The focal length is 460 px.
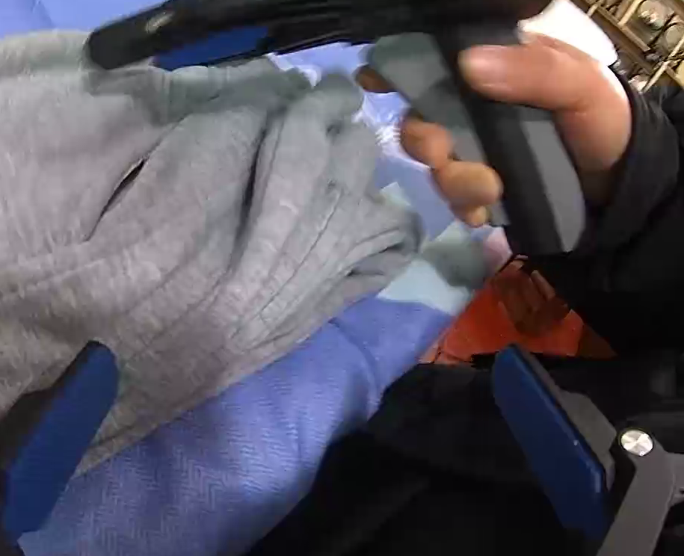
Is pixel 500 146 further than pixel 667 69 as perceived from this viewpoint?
No

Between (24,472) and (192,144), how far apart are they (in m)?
0.127

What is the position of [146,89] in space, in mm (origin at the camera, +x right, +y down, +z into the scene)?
(-77, -73, 158)

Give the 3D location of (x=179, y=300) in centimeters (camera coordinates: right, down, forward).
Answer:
(-5.1, 0.8, 14.0)

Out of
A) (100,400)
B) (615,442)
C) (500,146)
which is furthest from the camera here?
(500,146)

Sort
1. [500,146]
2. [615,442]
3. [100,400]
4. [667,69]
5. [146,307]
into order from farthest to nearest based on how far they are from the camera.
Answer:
[667,69], [500,146], [146,307], [100,400], [615,442]

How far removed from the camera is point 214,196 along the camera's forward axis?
0.508ft

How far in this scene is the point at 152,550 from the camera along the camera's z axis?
11.4 cm

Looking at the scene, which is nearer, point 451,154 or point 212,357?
point 212,357

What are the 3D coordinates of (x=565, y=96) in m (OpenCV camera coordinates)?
(0.081, -0.061, 0.141)

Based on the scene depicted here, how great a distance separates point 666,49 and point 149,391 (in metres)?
4.741

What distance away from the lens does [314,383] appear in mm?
173

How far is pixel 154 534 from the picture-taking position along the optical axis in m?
0.116

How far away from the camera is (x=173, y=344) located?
13.8 centimetres

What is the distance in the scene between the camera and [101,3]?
311mm

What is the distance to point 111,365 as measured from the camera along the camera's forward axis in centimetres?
10.5

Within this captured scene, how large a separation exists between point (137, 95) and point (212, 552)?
167mm

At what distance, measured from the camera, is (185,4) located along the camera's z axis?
0.356 ft

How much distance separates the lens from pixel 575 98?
0.468 ft

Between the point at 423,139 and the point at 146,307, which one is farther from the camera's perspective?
the point at 423,139

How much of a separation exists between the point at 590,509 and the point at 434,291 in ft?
0.569

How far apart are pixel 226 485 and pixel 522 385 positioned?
9.4cm

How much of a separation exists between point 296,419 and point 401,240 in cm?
9.7
